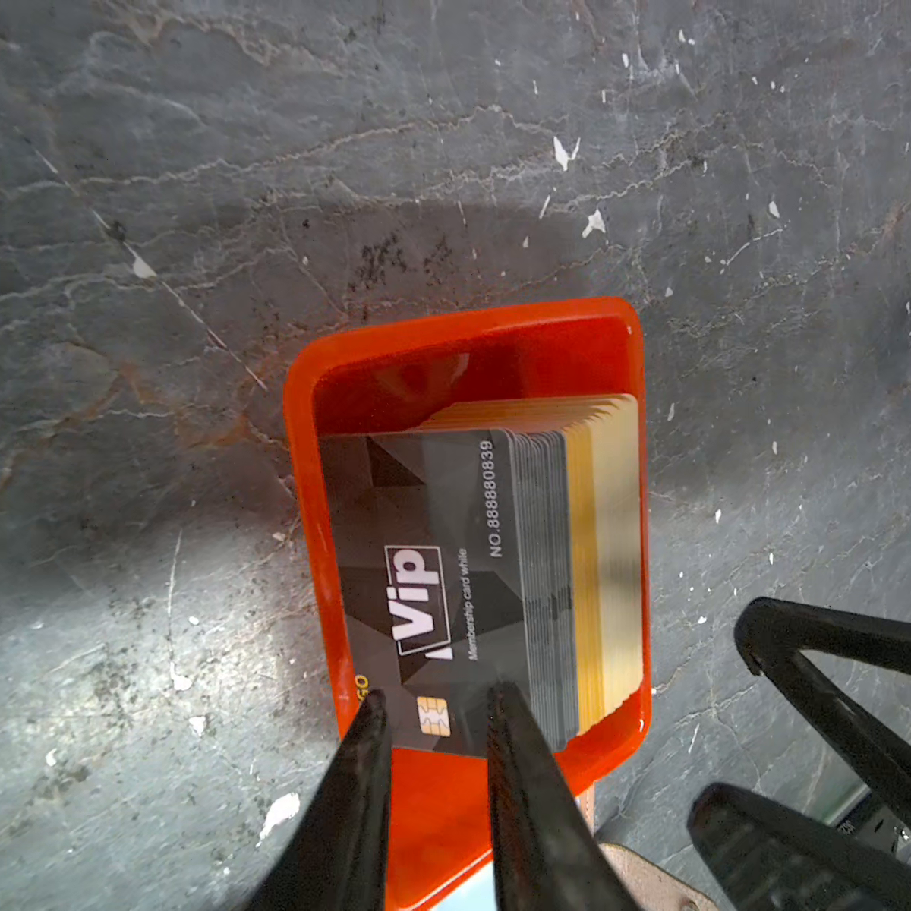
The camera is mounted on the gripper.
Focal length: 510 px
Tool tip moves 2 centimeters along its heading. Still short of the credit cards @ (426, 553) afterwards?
yes
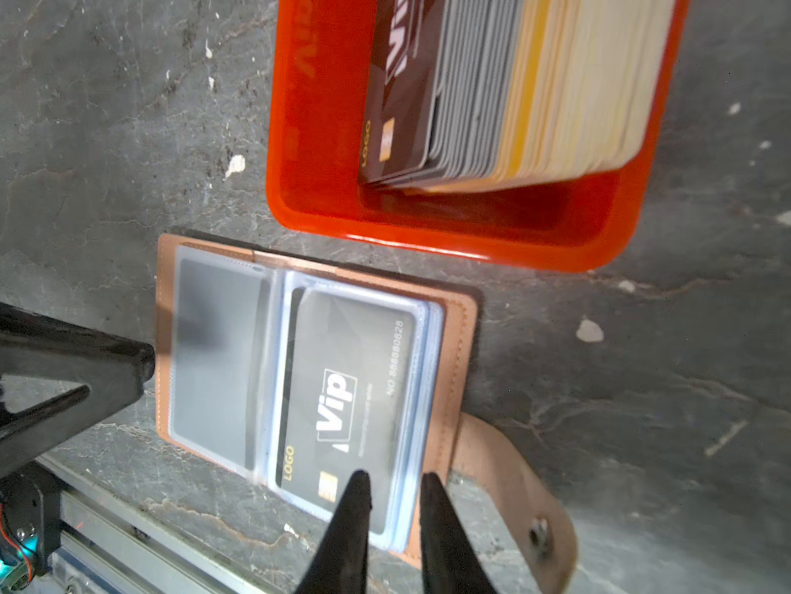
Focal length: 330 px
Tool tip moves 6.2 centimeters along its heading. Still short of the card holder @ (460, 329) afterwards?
no
